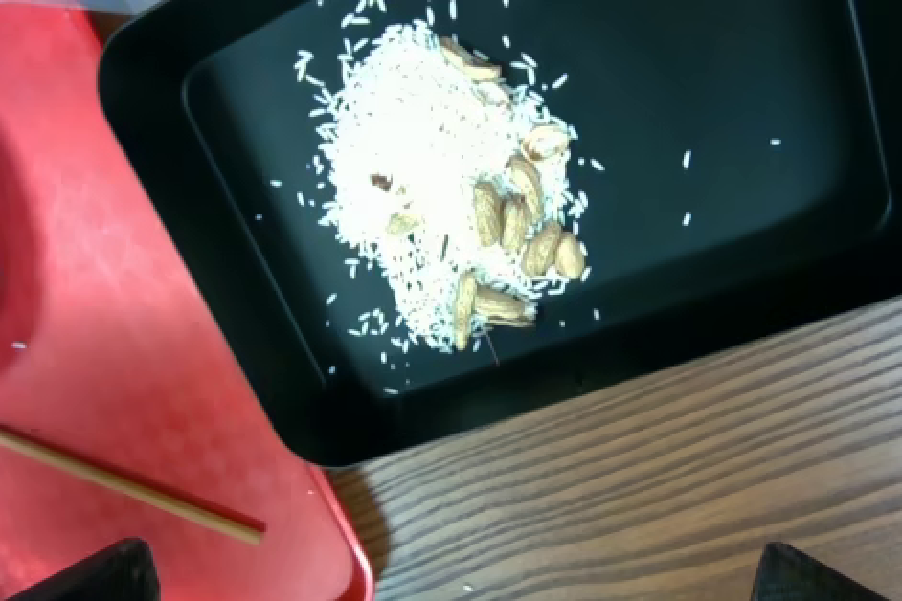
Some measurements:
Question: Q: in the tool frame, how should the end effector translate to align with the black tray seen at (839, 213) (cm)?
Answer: right: 14.8, up: 1.8

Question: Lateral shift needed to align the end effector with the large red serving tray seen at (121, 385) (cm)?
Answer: left: 17.2

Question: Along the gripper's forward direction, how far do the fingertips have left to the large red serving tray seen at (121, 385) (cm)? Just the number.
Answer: 20.6

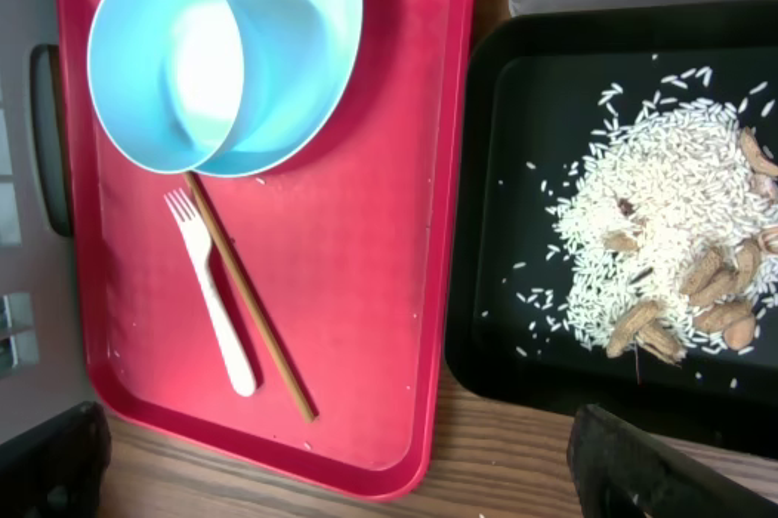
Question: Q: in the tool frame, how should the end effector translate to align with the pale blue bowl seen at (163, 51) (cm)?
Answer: left: 12.3, up: 5.9

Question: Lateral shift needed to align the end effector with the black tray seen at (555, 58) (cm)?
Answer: right: 10.9

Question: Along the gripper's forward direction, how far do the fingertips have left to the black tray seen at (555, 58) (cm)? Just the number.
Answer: 19.1

